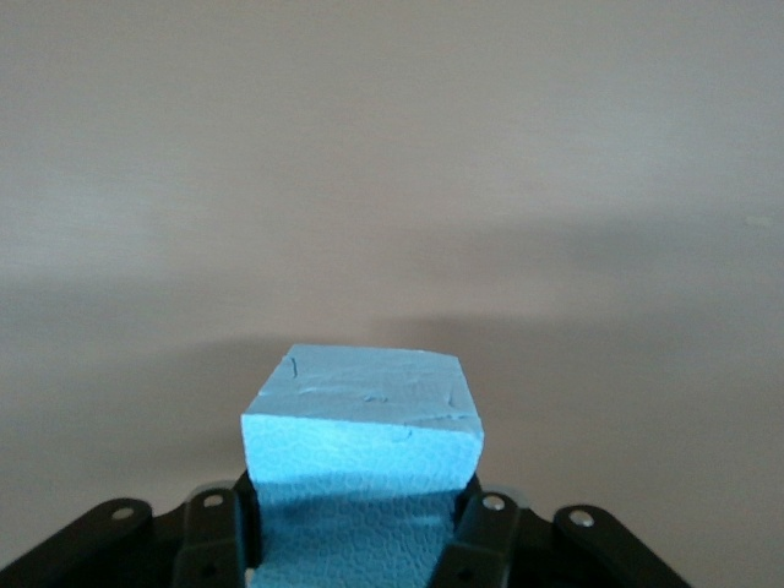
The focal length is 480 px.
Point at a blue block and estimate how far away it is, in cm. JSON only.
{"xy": [363, 437], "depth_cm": 11.8}
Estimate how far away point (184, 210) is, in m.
0.240
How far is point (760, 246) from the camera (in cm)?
26.9
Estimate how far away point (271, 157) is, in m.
0.240
